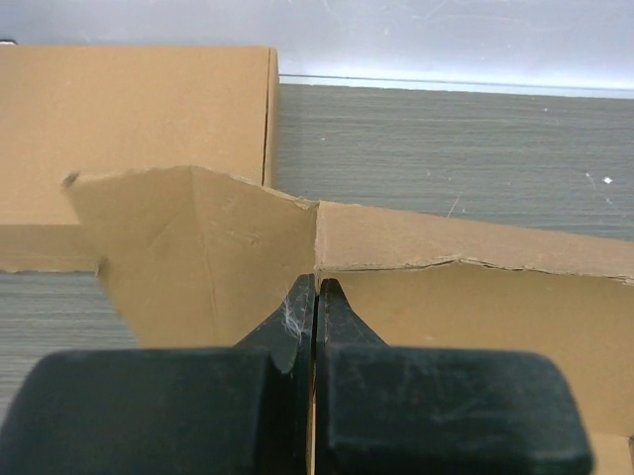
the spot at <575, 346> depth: 9.7 inches
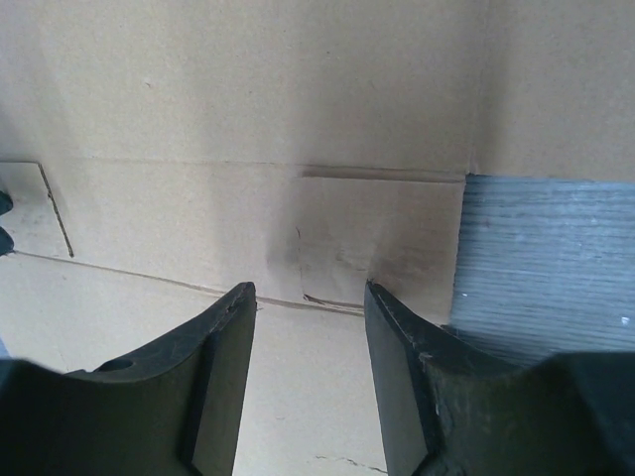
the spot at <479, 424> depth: 2.1 inches
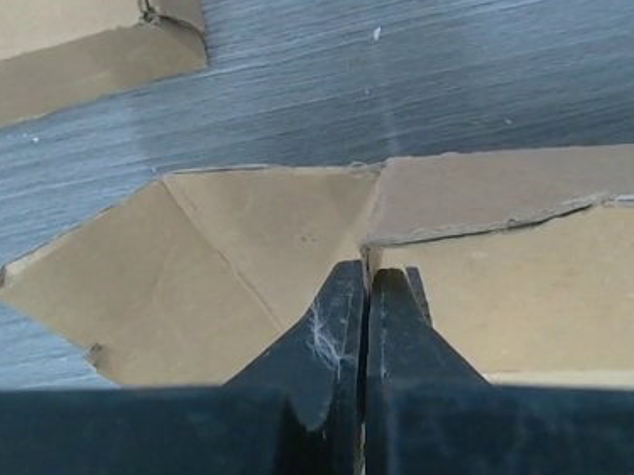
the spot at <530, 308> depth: 8.5 inches
